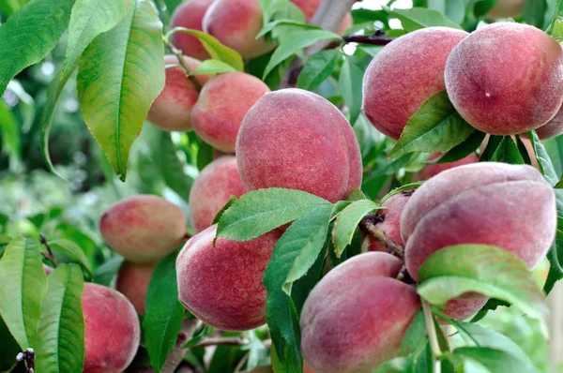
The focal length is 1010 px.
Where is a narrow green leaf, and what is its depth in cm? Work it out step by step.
Location: (480, 277)
Edge pixels: (422, 265), (540, 290)
Apparent size = sqrt((540 - 422)^2 + (290 - 265)^2) = 121 px
Physical size ≈ 5.4 cm
Distance = focal length * physical size / apparent size = 1010 * 5.4 / 121 = 45.1 cm
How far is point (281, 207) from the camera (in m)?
0.546
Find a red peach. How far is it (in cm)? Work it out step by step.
Location: (225, 279)
Edge pixels: (213, 225), (236, 330)
Apparent size = sqrt((236 - 213)^2 + (330 - 225)^2) = 107 px
Physical size ≈ 6.2 cm
Distance = focal length * physical size / apparent size = 1010 * 6.2 / 107 = 58.5 cm
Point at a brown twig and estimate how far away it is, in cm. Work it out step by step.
Location: (379, 235)
Edge pixels: (364, 217), (403, 257)
Apparent size = sqrt((403 - 364)^2 + (257 - 217)^2) = 56 px
Physical size ≈ 3.0 cm
Distance = focal length * physical size / apparent size = 1010 * 3.0 / 56 = 54.1 cm
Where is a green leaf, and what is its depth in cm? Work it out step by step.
Location: (281, 273)
Edge pixels: (279, 355), (309, 211)
Apparent size = sqrt((309 - 279)^2 + (355 - 211)^2) = 147 px
Physical size ≈ 7.5 cm
Distance = focal length * physical size / apparent size = 1010 * 7.5 / 147 = 51.5 cm
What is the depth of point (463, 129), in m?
0.593
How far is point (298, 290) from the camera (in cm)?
55.0
